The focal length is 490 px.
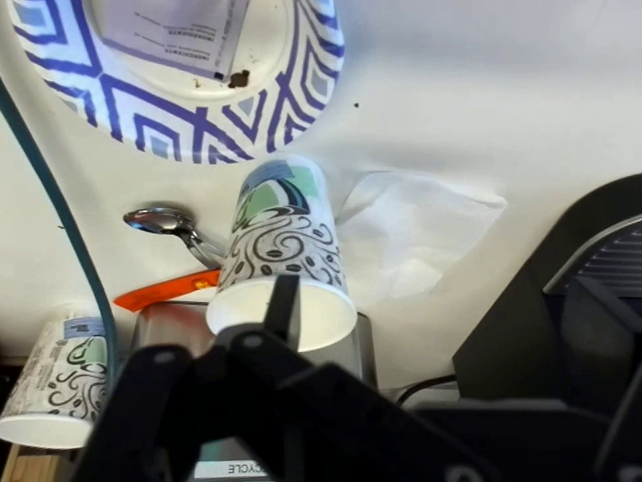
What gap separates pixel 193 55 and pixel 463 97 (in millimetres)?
163

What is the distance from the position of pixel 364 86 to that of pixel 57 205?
0.718 ft

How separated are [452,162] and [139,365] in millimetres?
291

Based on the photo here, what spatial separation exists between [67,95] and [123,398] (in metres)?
0.211

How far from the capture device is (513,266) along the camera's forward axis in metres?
0.464

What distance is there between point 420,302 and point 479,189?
0.172 metres

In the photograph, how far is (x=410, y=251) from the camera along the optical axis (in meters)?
0.423

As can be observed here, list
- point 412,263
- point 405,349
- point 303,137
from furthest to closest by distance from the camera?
point 405,349 > point 412,263 > point 303,137

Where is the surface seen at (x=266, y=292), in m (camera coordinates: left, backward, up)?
(0.030, -0.268, -0.028)

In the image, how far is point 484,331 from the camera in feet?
1.769

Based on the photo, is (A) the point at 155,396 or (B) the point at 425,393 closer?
(A) the point at 155,396

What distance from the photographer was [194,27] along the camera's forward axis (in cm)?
26.1

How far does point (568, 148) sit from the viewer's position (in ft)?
1.126

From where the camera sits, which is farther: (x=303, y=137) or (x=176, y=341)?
(x=176, y=341)

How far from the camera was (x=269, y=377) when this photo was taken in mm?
101

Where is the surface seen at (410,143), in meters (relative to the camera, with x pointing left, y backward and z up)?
(-0.062, -0.336, 0.067)

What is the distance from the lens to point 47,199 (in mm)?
368

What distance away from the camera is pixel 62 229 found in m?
0.396

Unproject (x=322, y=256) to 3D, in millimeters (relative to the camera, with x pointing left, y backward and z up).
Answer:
(-1, -283, -9)

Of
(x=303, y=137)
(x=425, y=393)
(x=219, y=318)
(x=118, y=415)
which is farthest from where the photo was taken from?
(x=425, y=393)

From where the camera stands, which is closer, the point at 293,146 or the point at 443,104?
the point at 443,104

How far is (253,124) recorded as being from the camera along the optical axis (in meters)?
0.288

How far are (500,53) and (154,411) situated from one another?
0.273 metres
